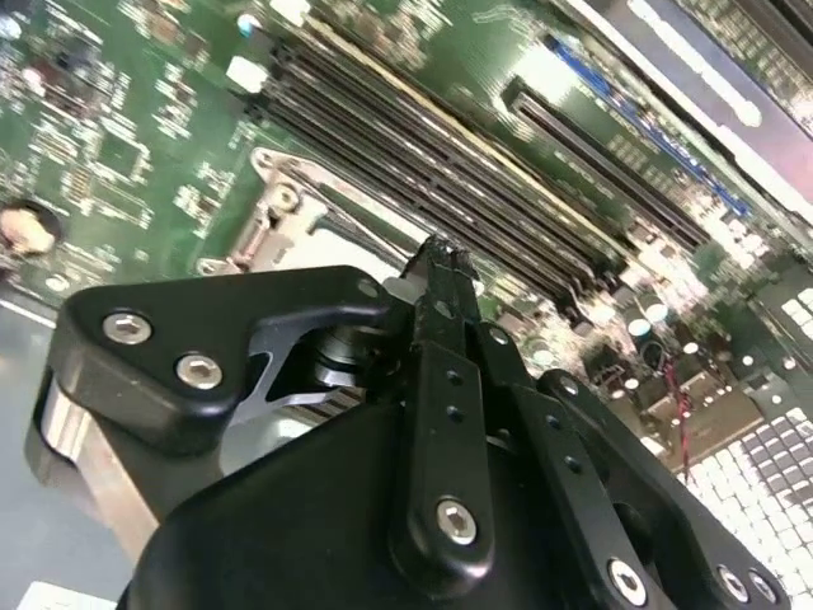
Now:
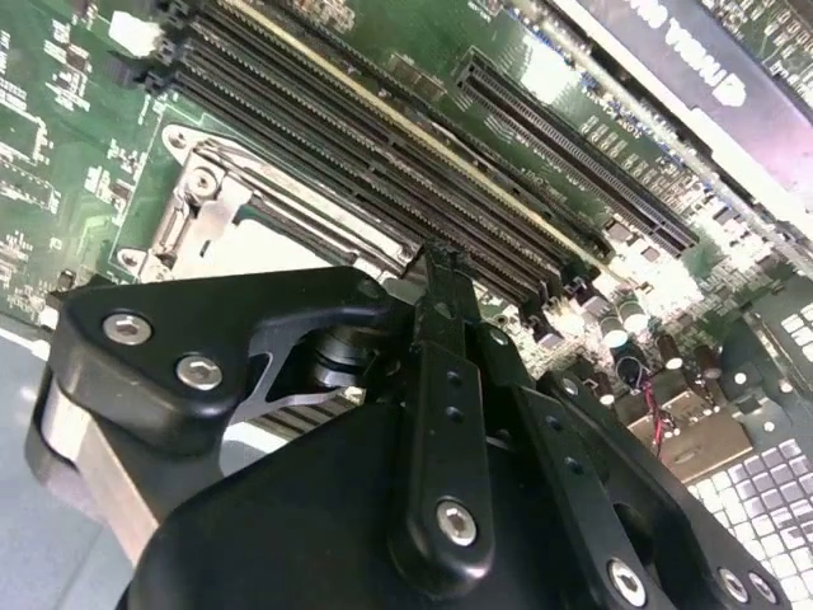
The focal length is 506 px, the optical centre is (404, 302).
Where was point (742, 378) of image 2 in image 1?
[749, 360]
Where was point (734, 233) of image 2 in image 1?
[738, 232]
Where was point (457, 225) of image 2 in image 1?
[504, 230]
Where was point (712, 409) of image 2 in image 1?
[724, 389]
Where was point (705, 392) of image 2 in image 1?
[718, 374]
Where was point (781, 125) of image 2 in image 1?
[786, 137]
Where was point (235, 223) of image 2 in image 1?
[309, 233]
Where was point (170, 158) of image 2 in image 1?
[256, 177]
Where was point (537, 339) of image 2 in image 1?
[573, 328]
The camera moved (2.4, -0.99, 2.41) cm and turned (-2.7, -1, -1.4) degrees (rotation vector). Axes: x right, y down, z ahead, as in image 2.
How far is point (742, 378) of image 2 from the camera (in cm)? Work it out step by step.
Same point in image 1: (749, 360)
Lens distortion: small
With the camera's turn undone = (749, 360) rotated by (2.7, 1, 1.4) degrees = (759, 345)
Disparity in y = 345 - 378 = -33 px
Pixels from centre = 345 - 302 = 43 px
Depth = (focal length × move down - pixels from centre × move ahead) / disparity = (506 × (-0.99) - 43 × 2.41) / (-33) = (-500.94 - 103.63) / (-33) = -604.57 / (-33) = 18.3 cm
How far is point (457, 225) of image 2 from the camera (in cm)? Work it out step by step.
Same point in image 1: (504, 230)
Lens distortion: small
With the camera's turn undone = (504, 230) rotated by (2.7, 1, 1.4) degrees = (516, 208)
Disparity in x = 516 - 457 = 59 px
Pixels from centre = 516 - 404 = 112 px
Depth = (focal length × move right - pixels from centre × move ahead) / disparity = (506 × 2.4 - 112 × 2.41) / 59 = (1214.4 - 269.92) / 59 = 944.48 / 59 = 16.0 cm
